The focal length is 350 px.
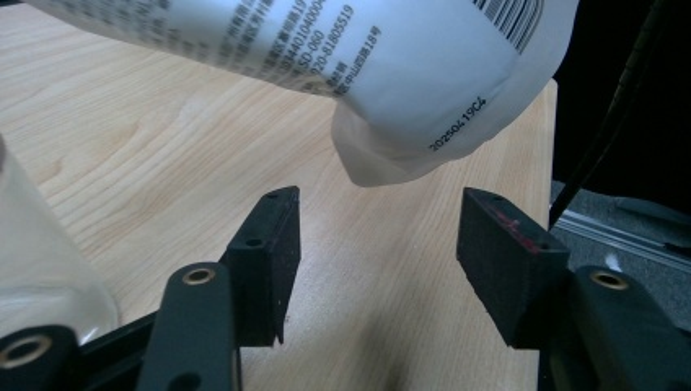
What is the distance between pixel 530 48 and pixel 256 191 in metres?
0.15

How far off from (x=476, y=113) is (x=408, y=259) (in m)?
0.09

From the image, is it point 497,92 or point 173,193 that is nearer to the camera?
point 497,92

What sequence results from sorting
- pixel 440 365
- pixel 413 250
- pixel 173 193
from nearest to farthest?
pixel 440 365, pixel 413 250, pixel 173 193

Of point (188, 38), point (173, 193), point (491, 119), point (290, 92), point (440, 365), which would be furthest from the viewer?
point (290, 92)

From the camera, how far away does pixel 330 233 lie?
173 mm

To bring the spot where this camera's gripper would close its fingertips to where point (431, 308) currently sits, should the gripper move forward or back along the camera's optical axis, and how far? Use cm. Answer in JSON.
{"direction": "forward", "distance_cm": 3.3}

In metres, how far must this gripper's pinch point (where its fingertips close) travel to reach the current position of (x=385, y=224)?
0.07

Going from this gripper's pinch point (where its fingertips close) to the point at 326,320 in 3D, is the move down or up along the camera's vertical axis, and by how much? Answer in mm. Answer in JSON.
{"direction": "down", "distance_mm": 43}

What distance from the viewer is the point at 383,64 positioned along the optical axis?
77 millimetres

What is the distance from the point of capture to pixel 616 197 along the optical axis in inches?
42.15

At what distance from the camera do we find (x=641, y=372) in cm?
4.5

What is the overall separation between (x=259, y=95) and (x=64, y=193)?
14.8cm

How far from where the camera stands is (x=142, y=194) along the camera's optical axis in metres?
0.19

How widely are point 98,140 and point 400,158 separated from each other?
20.9cm

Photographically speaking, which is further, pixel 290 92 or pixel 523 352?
pixel 290 92

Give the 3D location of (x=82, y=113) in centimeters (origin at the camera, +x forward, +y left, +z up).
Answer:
(24.4, 18.3, 5.7)

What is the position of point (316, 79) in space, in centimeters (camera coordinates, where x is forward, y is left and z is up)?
(7.7, 0.6, 2.5)

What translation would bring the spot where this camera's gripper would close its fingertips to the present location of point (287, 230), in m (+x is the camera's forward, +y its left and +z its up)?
(-0.028, 0.024, -0.002)

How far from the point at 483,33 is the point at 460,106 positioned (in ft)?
0.06

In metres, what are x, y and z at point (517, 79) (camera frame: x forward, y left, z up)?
(0.089, -0.044, 0.029)

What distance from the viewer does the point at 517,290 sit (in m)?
0.07

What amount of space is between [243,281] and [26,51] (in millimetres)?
390

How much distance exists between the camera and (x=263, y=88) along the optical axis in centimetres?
28.9

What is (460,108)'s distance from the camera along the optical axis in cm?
8.7

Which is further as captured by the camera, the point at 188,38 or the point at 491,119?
the point at 491,119

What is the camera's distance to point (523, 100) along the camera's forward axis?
0.09m
